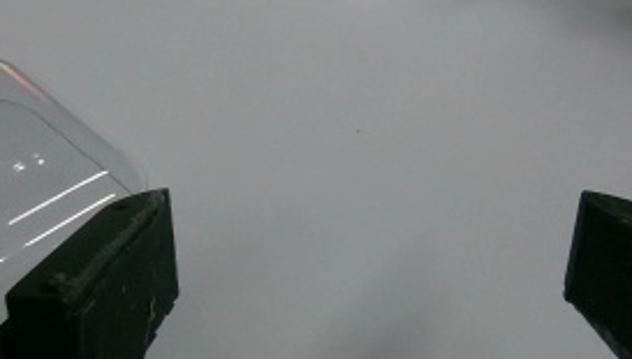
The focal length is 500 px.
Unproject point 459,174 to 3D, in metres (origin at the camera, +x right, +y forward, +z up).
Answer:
(0.065, 0.226, 0.002)

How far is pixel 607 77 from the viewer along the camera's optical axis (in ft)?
1.043

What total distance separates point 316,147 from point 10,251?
118 mm

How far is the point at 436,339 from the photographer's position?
0.170 metres

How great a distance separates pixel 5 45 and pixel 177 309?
0.145 m

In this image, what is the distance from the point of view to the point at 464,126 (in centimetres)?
25.0

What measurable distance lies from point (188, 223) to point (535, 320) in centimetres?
13.2

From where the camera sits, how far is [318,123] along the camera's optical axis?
228 millimetres

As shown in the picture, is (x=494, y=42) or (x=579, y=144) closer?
(x=579, y=144)

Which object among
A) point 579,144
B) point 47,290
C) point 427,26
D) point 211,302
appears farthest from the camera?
point 427,26

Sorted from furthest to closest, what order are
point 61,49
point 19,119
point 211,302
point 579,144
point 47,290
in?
point 579,144 > point 61,49 > point 19,119 > point 211,302 > point 47,290

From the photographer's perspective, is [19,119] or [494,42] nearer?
[19,119]

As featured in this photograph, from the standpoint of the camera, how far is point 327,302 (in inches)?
6.70

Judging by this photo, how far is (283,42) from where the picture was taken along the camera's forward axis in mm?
264

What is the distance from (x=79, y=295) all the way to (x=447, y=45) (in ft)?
0.899

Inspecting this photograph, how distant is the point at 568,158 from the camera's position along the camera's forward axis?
0.252 m

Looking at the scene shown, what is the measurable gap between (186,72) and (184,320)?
0.121 metres

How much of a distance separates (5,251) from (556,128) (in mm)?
256

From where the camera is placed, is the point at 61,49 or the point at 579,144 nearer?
the point at 61,49

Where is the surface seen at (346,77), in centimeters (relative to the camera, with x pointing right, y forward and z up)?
(1.5, 25.5, 5.2)

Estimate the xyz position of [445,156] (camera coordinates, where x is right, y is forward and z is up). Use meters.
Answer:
(0.060, 0.232, 0.011)

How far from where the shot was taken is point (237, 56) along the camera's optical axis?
0.811 ft

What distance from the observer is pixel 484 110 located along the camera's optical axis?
264 millimetres
